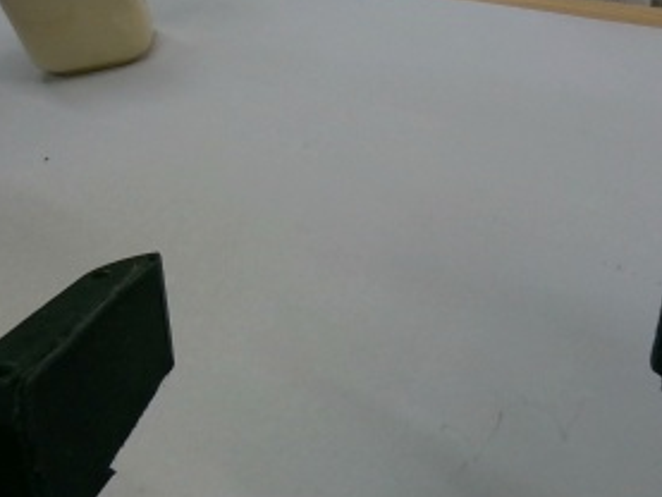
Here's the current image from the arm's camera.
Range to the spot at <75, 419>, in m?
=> Approx. 0.068 meters.
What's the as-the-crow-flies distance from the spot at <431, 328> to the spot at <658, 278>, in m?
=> Approx. 0.086 meters.
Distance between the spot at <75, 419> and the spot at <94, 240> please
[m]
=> Approx. 0.187 meters.
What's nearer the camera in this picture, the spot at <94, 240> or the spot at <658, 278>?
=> The spot at <658, 278>.
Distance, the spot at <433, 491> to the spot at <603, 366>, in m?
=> Approx. 0.067 meters.
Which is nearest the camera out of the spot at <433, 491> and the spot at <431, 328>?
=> The spot at <433, 491>.
